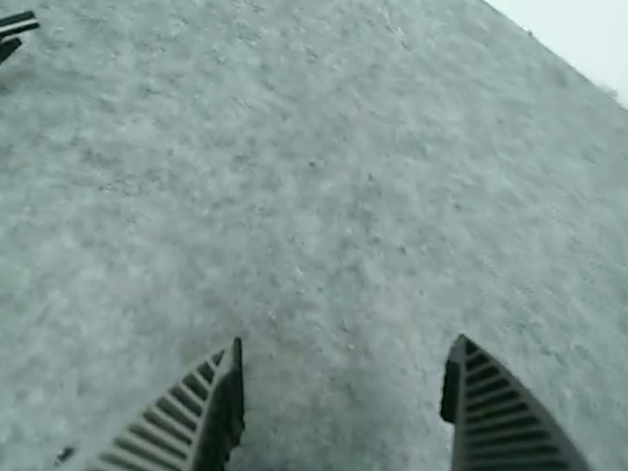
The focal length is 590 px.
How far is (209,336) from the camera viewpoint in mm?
159

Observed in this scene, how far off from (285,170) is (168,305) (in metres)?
0.06

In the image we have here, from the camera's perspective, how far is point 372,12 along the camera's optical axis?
256 mm

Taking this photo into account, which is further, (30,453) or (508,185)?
(508,185)

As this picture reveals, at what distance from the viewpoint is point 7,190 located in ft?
0.47

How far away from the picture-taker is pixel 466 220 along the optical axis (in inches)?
9.02

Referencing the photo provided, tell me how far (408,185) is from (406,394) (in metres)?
0.08

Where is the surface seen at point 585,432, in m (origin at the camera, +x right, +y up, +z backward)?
(0.098, -0.072, -0.218)

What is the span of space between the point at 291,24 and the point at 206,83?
5.2 cm

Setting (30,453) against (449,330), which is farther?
(449,330)

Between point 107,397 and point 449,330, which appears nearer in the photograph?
point 107,397

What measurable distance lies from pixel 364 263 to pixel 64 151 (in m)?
0.10

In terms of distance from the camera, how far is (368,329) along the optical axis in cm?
18.7

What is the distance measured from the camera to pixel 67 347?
141mm

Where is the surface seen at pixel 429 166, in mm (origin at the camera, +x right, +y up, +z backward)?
(45, 27, -232)

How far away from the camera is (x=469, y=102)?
10.42 inches

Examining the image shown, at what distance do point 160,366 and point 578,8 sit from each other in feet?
0.96

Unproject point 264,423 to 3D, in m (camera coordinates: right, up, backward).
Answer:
(-0.013, -0.050, -0.158)

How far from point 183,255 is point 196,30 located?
79 millimetres

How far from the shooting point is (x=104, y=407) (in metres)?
0.14

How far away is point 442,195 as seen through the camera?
229 millimetres
